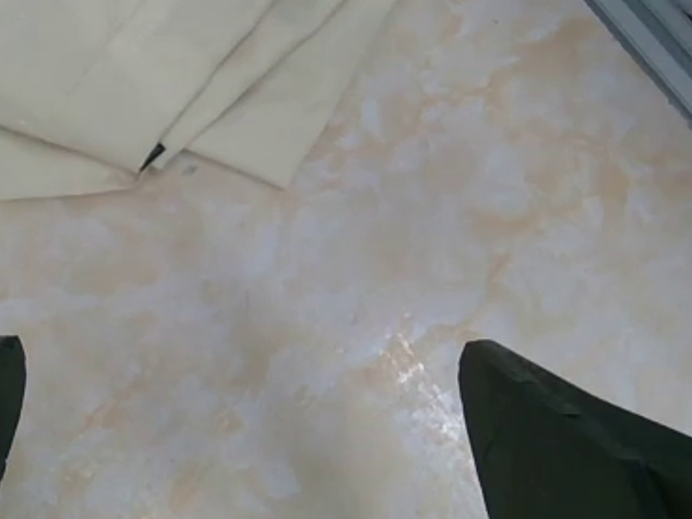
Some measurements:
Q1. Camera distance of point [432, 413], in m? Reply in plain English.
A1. Point [432, 413] sits 0.271 meters from the camera.

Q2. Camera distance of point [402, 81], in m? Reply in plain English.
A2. Point [402, 81] sits 0.293 meters from the camera.

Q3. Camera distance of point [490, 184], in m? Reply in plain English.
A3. Point [490, 184] sits 0.288 meters from the camera.

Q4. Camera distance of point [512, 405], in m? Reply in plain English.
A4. Point [512, 405] sits 0.126 meters from the camera.

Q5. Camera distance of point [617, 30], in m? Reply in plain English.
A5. Point [617, 30] sits 0.307 meters from the camera.

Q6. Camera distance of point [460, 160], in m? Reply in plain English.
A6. Point [460, 160] sits 0.289 meters from the camera.

